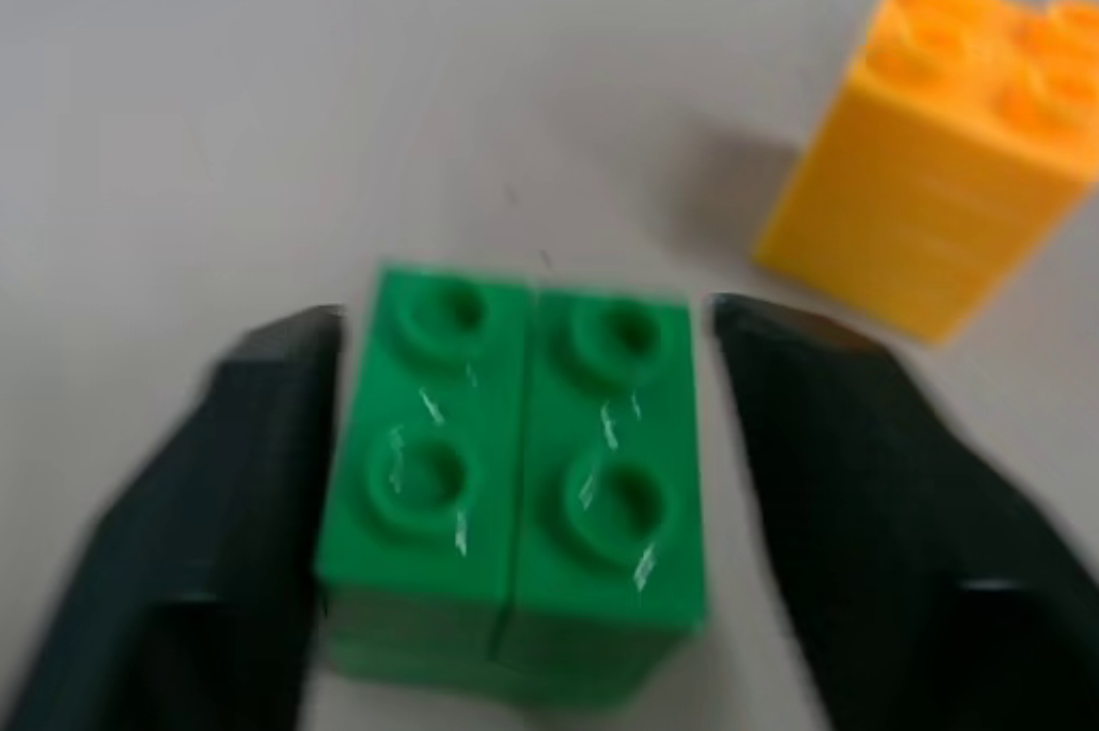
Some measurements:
Side to side, the width of the yellow cube at (950,146) is about 30 millimetres.
Measured from the camera, the yellow cube at (950,146) is 103 millimetres away.
The longest visible dimension of the yellow cube at (950,146) is 48 millimetres.
